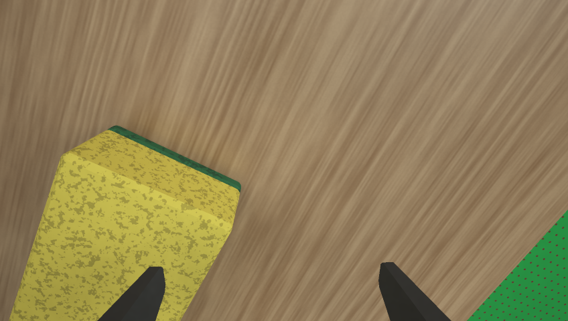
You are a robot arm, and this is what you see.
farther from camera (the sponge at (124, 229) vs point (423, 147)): Point (423, 147)
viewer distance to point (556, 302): 114.4cm
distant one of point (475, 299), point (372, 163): Point (475, 299)
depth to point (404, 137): 14.0cm
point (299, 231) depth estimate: 15.7cm
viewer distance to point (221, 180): 13.9cm
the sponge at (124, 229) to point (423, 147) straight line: 12.6cm
